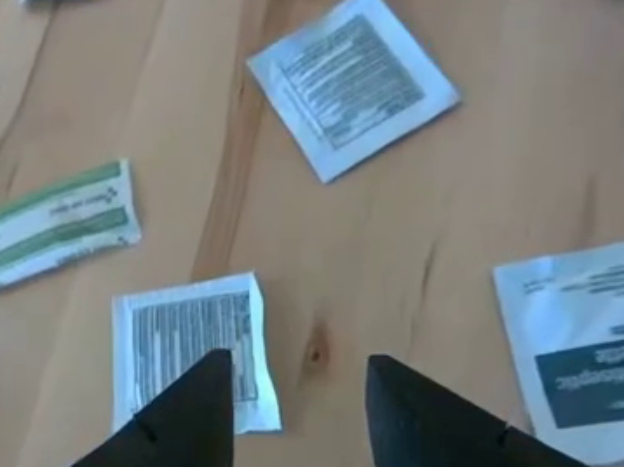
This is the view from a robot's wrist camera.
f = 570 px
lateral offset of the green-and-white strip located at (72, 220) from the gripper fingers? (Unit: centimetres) 7.8 centimetres to the left
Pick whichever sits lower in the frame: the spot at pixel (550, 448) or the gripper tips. the spot at pixel (550, 448)
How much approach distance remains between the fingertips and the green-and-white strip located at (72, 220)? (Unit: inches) approximately 4.2 inches
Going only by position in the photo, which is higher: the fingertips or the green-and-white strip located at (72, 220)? the green-and-white strip located at (72, 220)
